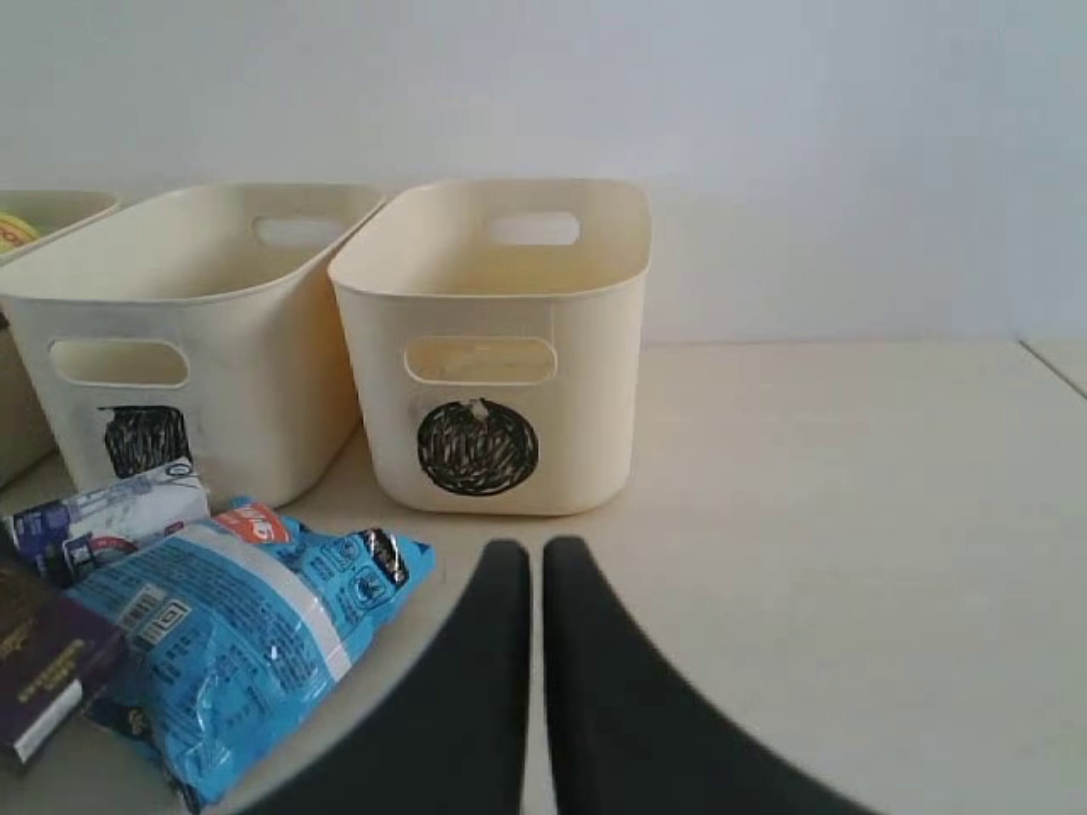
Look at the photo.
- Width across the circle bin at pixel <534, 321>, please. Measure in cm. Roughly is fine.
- approx. 16cm
